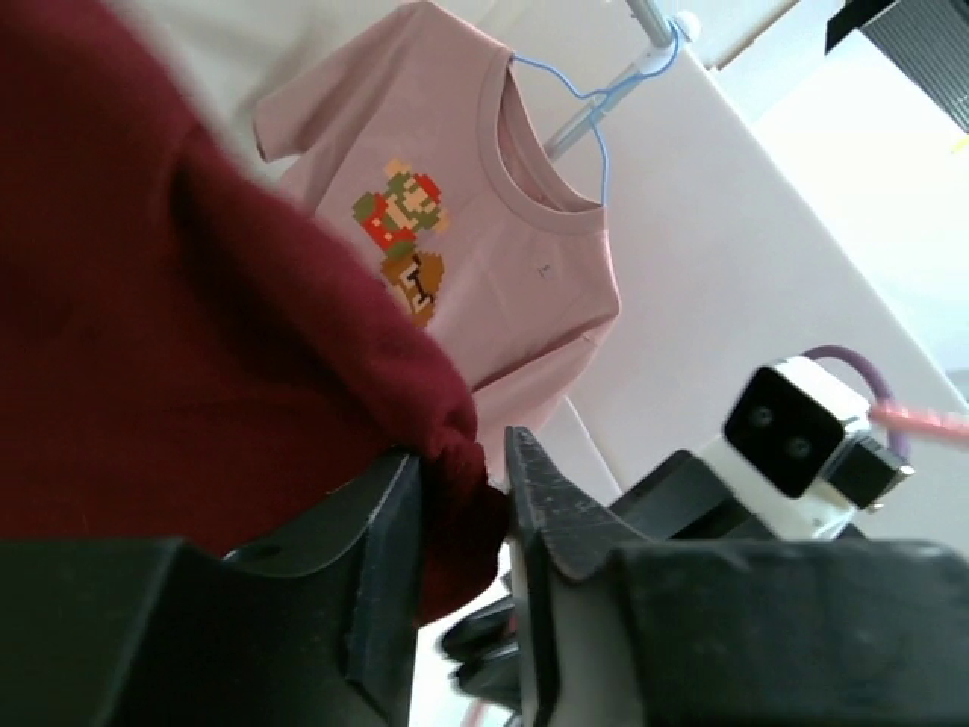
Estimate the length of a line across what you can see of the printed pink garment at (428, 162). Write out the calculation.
Real span ~ 43.6 cm
Endpoints: (343, 47), (581, 370)
Apparent span = sqrt((581 - 343)**2 + (370 - 47)**2) = 401 px
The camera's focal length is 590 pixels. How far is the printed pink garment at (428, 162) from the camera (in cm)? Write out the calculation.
Depth = focal length * real span / apparent span = 590 * 43.6 / 401 = 64.1 cm
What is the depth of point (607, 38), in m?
0.746
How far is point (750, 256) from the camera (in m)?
0.710
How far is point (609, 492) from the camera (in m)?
0.822
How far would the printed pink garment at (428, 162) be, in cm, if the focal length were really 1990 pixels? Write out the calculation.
Depth = focal length * real span / apparent span = 1990 * 43.6 / 401 = 216.4 cm
